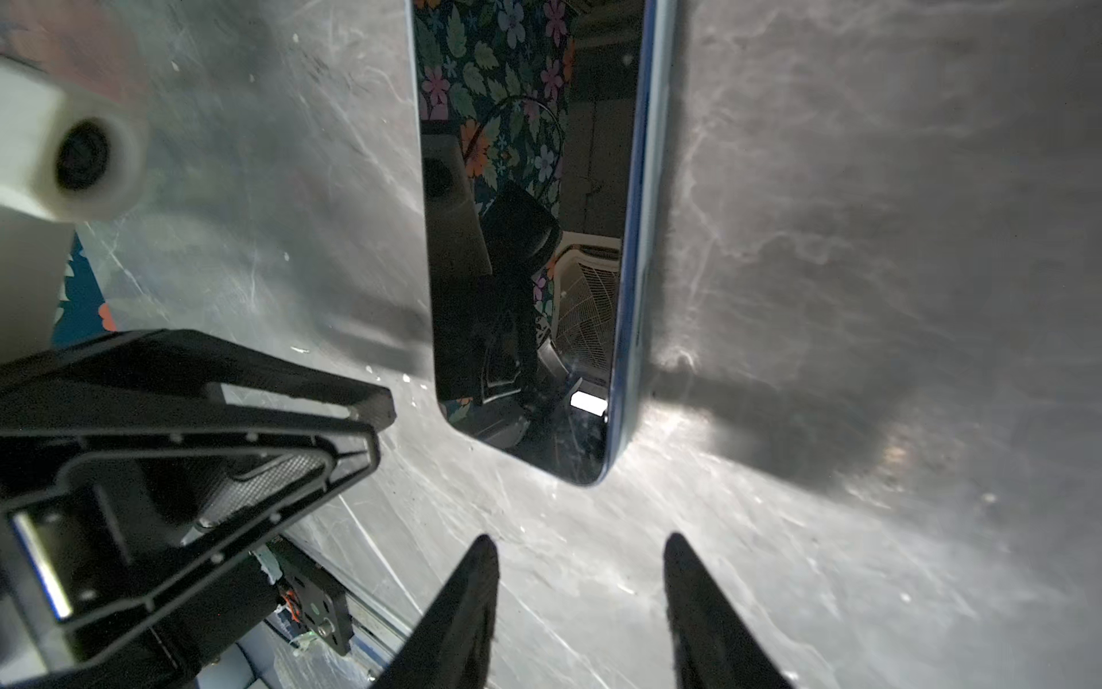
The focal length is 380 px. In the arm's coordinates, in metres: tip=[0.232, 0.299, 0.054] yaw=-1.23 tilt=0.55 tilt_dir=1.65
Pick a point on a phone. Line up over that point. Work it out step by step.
Phone: pixel (541, 80)
Spot straight below the gripper: (635, 456)
Gap right in the image ≈ -0.029 m
Gap up in the image ≈ 0.105 m
Image right, in the arm's axes = (cos(yaw), sin(yaw)) = (cos(-1.23), sin(-1.23)) = (0.334, -0.942)
Image up, in the arm's axes = (-sin(yaw), cos(yaw)) = (0.942, 0.334)
Move = gap right · image right + gap up · image up = -0.029 · (0.334, -0.942) + 0.105 · (0.942, 0.334) = (0.089, 0.062) m
Goal = tip + move = (0.232, 0.299) + (0.089, 0.062) = (0.321, 0.361) m
Length of the move = √(0.089² + 0.062²) = 0.108 m
Lined up to begin with (within 0.02 m)? 0.108 ≥ 0.02, so no
